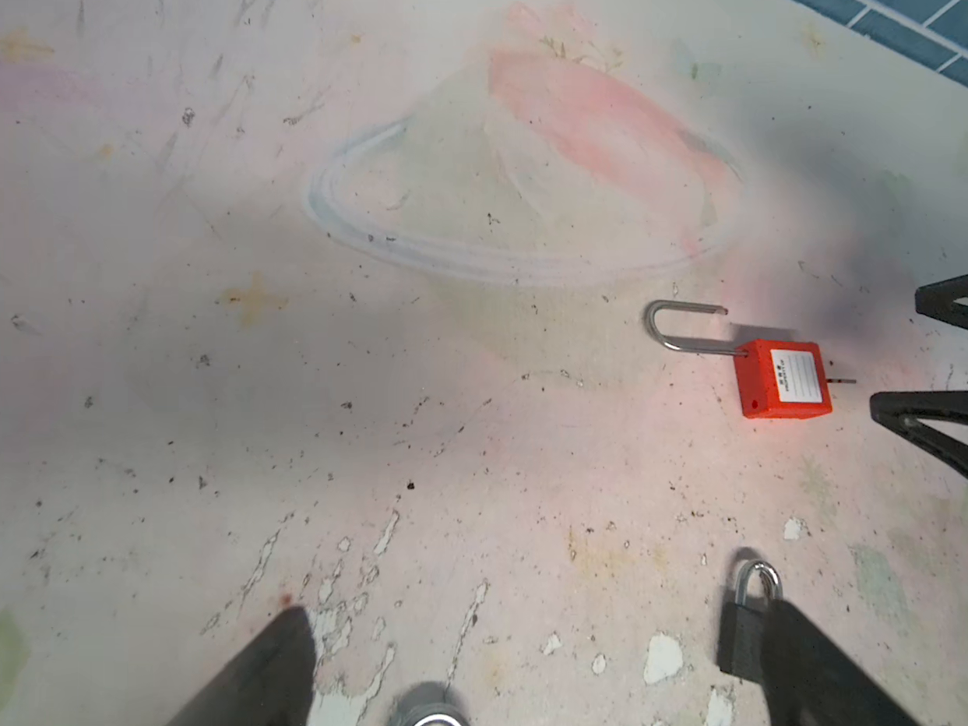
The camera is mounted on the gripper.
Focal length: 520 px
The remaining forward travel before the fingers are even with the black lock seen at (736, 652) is 0.090 m.
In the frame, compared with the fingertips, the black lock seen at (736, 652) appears lower.
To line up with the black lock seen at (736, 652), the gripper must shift right.
